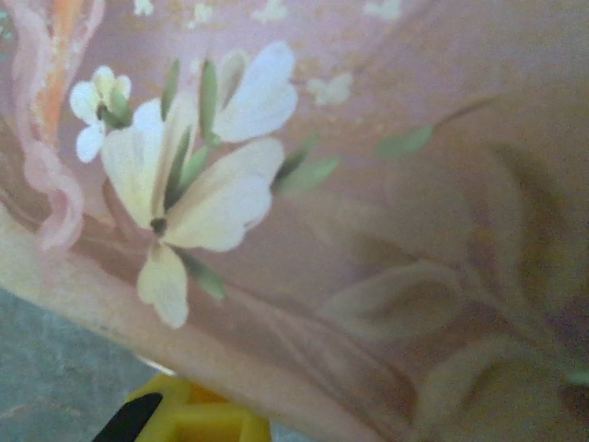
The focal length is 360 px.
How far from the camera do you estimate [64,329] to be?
205 millimetres

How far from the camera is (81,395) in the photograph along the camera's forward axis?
20.0cm

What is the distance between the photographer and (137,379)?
18.1cm

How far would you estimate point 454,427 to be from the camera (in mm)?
54

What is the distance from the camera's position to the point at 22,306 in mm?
222

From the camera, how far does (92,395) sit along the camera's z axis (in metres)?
0.197

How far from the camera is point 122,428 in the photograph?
0.054m

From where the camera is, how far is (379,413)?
0.057m

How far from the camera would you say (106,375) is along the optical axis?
19.1cm
